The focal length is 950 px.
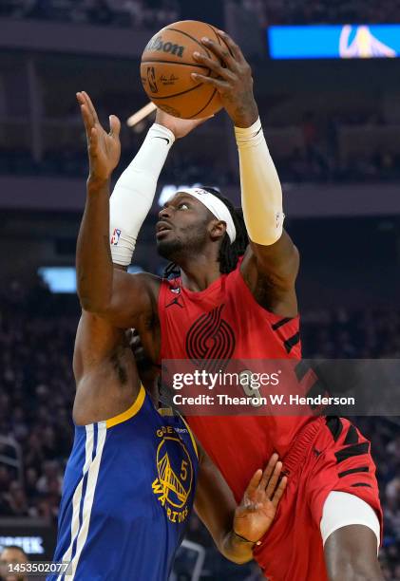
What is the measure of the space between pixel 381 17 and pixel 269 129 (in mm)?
3873

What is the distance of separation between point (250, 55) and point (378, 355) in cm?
797

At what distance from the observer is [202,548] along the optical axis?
10891 millimetres

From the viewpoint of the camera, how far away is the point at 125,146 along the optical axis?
842 inches

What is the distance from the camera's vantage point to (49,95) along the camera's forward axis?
23.9 metres

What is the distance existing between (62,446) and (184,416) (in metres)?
11.3

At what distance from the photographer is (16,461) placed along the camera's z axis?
1397 cm

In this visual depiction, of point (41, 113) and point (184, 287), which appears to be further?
point (41, 113)

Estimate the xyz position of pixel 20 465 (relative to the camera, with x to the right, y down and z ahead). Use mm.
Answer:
(-2650, 2587, 14055)

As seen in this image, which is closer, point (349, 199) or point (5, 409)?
point (5, 409)

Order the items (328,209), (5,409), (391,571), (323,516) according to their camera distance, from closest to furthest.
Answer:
(323,516) < (391,571) < (5,409) < (328,209)

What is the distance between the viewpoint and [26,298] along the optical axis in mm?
21453

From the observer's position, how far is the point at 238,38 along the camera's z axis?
75.5 ft

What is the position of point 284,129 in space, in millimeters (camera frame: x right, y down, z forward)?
(2162, -4117, 24344)

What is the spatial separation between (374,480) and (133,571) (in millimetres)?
1090

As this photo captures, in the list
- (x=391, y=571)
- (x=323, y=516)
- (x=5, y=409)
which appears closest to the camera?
(x=323, y=516)

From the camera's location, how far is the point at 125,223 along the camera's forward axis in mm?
4285

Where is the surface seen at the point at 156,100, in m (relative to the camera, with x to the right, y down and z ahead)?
(-0.19, -0.82, 4.11)

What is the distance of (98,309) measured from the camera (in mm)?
3877

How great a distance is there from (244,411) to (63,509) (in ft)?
2.89

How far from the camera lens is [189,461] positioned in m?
4.34

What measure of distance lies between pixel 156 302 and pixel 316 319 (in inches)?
731

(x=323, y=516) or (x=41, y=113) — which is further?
(x=41, y=113)
